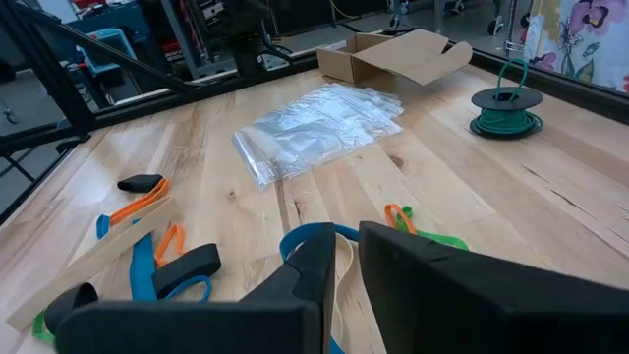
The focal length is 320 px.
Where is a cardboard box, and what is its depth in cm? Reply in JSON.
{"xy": [407, 54], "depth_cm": 51.5}
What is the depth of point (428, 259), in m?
0.066
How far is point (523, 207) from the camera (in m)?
0.257
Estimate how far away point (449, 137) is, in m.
0.364
